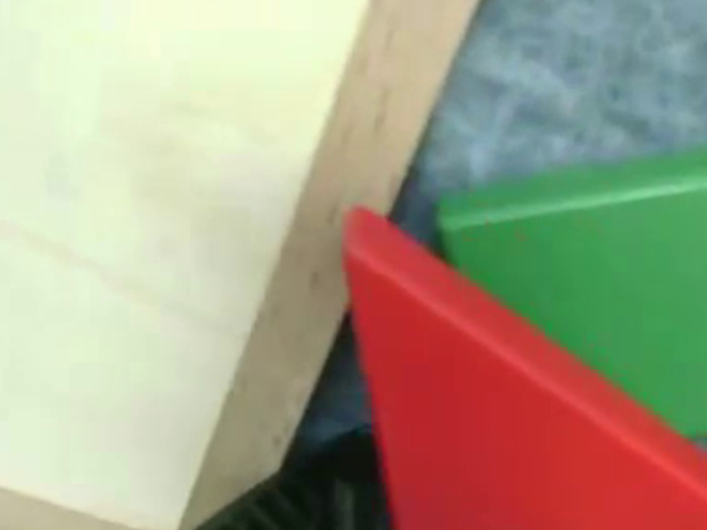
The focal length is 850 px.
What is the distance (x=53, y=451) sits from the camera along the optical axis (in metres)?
0.118

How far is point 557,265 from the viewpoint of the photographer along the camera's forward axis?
0.094 meters

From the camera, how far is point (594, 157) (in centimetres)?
9.8

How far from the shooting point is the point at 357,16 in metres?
0.092

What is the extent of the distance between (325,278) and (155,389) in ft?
0.099

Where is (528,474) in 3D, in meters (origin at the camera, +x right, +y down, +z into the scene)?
(0.019, 0.023, 0.091)

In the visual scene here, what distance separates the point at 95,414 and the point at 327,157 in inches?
1.94

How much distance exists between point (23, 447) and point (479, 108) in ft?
0.248

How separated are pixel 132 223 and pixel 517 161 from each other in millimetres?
46

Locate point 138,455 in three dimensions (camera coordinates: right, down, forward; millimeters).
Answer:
(-29, 26, 117)

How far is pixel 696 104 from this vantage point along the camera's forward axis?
0.095 m

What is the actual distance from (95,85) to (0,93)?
11 millimetres

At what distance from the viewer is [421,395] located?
87 mm

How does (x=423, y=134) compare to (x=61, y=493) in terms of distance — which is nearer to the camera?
(x=423, y=134)

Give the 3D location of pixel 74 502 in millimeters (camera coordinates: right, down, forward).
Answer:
(-38, 33, 120)

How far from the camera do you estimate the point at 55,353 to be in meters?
0.112

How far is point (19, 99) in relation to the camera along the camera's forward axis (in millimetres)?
100

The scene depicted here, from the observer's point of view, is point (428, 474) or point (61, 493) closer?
point (428, 474)

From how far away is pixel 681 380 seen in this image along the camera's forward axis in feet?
0.321

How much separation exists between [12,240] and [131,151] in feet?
0.064

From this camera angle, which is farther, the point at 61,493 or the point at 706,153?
the point at 61,493
